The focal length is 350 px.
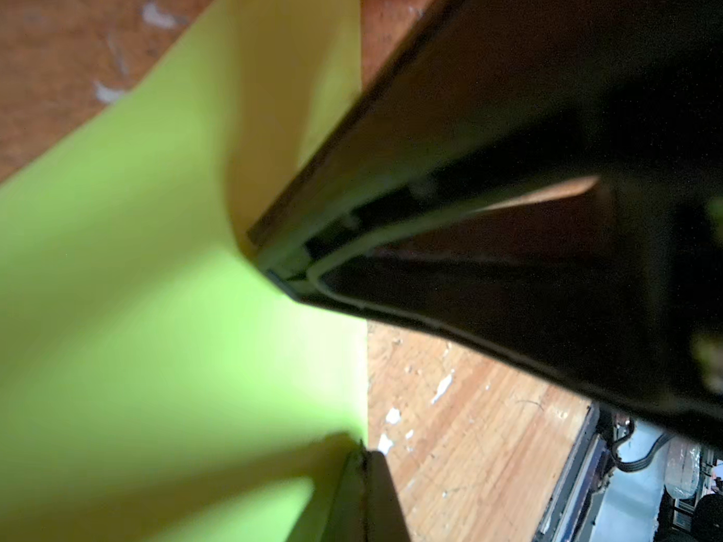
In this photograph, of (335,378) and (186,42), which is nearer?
(186,42)

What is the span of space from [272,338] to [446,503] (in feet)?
0.33

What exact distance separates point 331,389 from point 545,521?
8.09 inches

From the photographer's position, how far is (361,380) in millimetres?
95

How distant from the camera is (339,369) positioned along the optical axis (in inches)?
3.51

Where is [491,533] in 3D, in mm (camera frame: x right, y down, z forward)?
(59, 112, 160)

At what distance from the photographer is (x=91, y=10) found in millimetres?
52

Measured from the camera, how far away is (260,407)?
0.245 ft

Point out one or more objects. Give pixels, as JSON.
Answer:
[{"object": "paper", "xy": [101, 319]}]

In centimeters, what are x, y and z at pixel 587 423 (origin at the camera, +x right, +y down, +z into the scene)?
(16.4, 10.4, 25.4)

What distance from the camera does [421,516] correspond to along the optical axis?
121 millimetres

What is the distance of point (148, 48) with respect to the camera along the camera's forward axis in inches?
2.24

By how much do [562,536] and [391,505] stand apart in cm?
23.7

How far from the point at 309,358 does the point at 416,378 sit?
0.04 m

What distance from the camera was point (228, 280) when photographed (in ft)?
0.22

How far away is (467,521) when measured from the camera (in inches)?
5.66

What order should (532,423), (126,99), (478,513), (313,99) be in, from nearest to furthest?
(126,99) < (313,99) < (478,513) < (532,423)

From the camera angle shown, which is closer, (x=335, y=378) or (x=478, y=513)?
(x=335, y=378)
